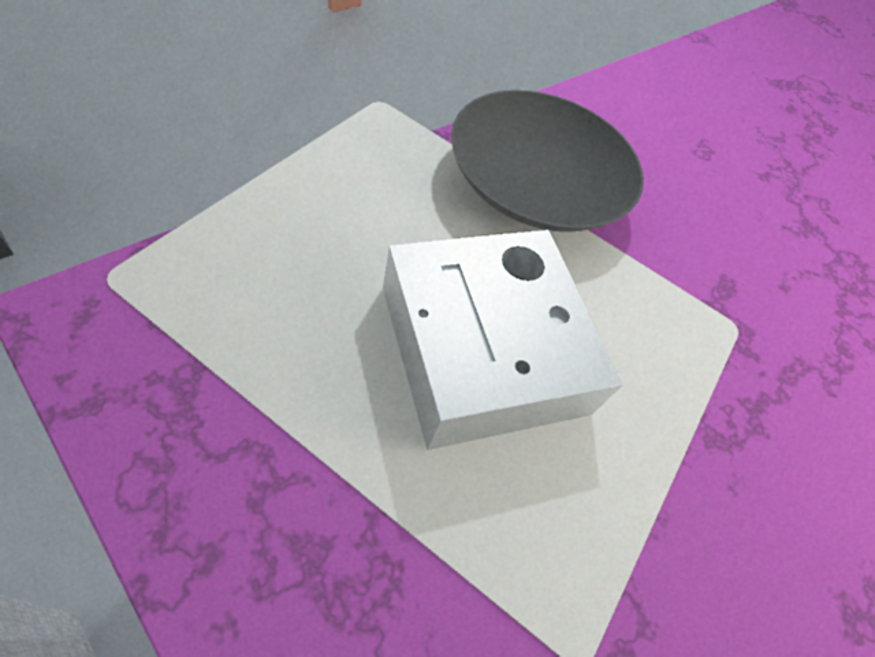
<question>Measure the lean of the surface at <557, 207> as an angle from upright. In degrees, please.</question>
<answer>89 degrees</answer>
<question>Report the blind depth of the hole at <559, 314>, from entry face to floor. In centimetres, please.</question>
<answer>0.7 centimetres</answer>
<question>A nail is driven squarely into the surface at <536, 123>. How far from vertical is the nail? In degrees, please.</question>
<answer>40 degrees</answer>
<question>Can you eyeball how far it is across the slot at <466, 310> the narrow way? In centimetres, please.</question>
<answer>1.6 centimetres</answer>
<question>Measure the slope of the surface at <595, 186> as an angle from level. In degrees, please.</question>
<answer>29 degrees</answer>
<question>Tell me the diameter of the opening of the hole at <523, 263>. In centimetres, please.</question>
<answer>3.6 centimetres</answer>
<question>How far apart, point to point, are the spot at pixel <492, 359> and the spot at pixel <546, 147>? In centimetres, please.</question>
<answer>31.0 centimetres</answer>
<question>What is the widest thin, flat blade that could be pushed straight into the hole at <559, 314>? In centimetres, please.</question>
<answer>1.7 centimetres</answer>
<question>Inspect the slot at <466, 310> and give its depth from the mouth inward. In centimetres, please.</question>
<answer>0.4 centimetres</answer>
